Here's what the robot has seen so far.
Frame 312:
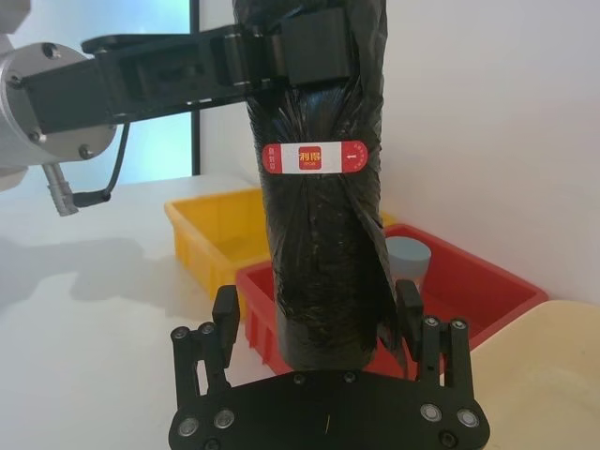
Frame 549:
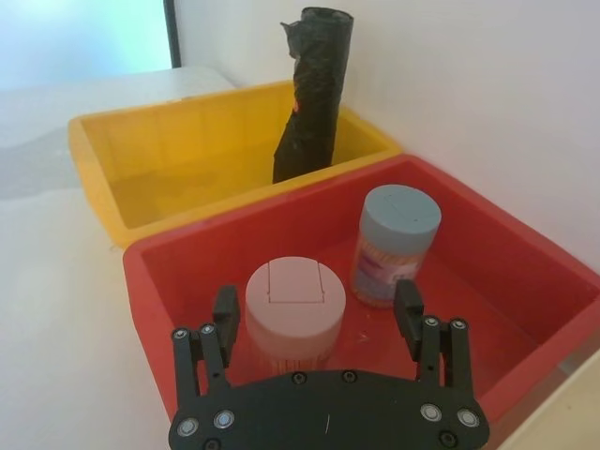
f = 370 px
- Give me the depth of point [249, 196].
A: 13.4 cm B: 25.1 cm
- B
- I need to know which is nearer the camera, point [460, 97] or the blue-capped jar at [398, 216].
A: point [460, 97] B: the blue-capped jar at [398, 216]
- B
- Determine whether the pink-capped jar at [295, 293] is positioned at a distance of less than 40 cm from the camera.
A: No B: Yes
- B
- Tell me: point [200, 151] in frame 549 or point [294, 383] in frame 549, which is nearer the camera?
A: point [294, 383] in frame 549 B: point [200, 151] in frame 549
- A
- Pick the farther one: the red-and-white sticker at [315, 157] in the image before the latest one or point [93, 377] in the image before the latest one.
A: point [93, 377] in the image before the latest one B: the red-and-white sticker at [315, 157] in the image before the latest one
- A
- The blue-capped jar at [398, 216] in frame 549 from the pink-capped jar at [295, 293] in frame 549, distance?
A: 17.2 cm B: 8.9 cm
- B
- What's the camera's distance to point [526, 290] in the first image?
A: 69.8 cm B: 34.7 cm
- B
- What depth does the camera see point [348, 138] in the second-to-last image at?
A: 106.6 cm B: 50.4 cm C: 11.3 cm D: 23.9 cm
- C
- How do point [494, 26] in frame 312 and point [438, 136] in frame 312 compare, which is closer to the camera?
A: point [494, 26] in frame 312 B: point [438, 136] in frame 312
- A
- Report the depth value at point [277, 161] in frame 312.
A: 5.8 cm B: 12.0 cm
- B
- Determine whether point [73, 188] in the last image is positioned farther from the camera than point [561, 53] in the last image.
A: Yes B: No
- A
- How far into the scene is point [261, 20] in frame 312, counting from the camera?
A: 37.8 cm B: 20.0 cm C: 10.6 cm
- C
